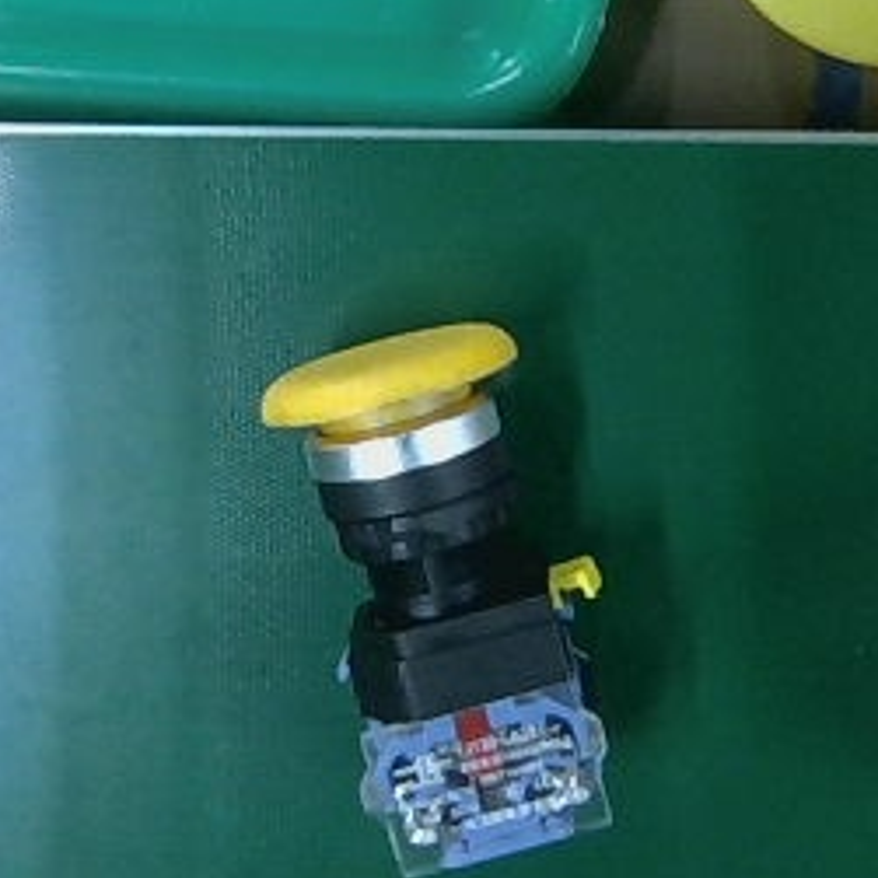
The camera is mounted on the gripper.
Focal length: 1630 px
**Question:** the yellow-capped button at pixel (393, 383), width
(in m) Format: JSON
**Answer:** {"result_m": 0.013}

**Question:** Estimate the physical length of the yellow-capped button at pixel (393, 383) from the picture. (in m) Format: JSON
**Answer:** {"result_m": 0.037}

